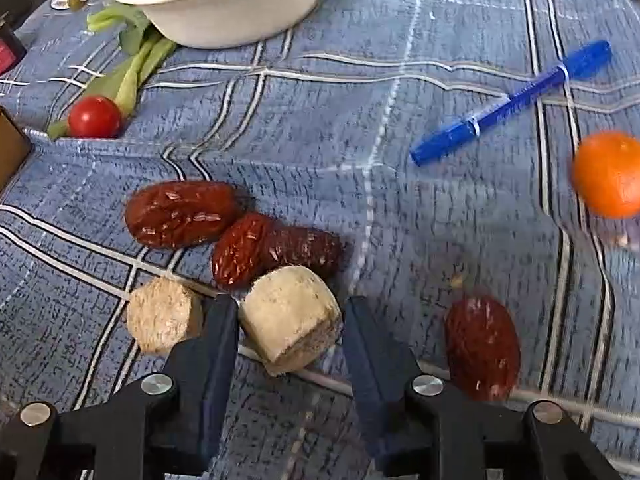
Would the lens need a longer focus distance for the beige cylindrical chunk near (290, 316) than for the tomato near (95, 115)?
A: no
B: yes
A
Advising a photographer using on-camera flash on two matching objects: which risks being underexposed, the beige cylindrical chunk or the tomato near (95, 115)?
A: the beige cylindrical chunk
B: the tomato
B
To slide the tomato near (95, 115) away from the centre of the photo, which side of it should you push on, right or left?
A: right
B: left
A
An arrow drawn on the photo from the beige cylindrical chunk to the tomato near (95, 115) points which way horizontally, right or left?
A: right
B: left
B
